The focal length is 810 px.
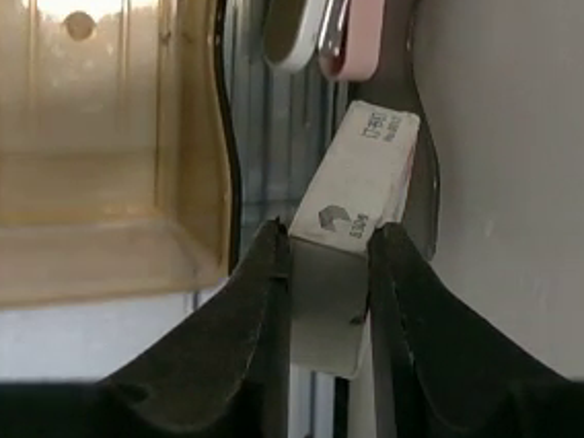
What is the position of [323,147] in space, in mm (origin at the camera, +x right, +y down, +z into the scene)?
(14, -31, 340)

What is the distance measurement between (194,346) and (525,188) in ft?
0.612

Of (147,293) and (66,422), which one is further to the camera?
(147,293)

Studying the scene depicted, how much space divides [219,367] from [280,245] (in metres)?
0.048

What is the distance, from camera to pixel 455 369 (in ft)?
0.272

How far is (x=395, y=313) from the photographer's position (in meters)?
0.100

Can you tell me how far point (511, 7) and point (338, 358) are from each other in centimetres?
16.0

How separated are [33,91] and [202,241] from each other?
8.1cm

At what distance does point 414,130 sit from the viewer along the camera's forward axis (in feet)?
0.558

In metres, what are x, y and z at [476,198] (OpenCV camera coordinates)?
(0.065, -0.007, 0.281)

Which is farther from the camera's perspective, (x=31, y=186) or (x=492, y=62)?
(x=31, y=186)

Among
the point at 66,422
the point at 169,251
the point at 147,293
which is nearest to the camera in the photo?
the point at 66,422

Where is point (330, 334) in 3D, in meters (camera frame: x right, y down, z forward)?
(0.006, 0.019, 0.136)

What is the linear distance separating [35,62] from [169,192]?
0.069 meters

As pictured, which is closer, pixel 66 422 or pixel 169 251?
pixel 66 422

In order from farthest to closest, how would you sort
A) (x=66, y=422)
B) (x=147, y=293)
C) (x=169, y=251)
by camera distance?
(x=169, y=251), (x=147, y=293), (x=66, y=422)

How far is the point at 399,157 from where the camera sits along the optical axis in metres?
0.161

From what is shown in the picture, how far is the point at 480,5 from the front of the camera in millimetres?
267

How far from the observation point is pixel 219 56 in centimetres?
26.7

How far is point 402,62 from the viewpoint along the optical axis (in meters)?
0.302

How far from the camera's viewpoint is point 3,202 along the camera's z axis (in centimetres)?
29.7

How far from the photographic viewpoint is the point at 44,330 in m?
0.319

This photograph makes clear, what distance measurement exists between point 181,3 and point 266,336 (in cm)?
23.0
